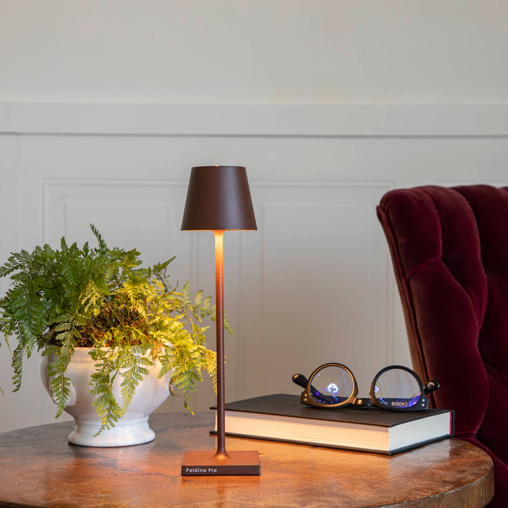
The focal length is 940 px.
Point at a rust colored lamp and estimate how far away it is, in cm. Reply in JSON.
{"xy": [219, 216], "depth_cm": 88.2}
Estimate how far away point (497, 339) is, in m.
1.155
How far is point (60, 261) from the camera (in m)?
0.974
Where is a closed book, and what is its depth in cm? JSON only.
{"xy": [336, 424], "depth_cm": 95.2}
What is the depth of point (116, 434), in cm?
97.6
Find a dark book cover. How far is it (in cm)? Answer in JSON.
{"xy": [334, 416], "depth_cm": 96.1}
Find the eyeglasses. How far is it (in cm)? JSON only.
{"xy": [380, 390], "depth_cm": 100.4}
